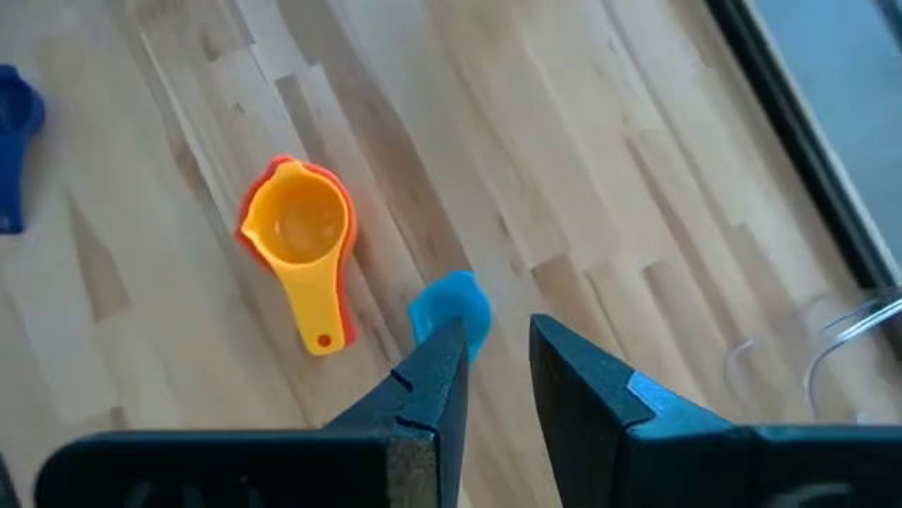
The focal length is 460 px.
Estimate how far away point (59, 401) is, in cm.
36.7
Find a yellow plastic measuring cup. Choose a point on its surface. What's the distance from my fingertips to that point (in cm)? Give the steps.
Where the fingertips would meet: pixel (506, 334), depth ≈ 10.9 cm
Yellow plastic measuring cup: pixel (299, 218), depth ≈ 36.6 cm
Ahead = object depth − fingertip depth = 36.6 − 10.9 = 25.7 cm
Right of the fingertips ≈ -14.1 cm
Down from the fingertips ≈ -5.0 cm
Total distance = √(ahead² + right² + down²) = √(25.7² + (-14.1)² + (-5.0)²) = 29.7 cm
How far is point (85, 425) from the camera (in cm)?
36.7
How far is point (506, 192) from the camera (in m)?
0.411
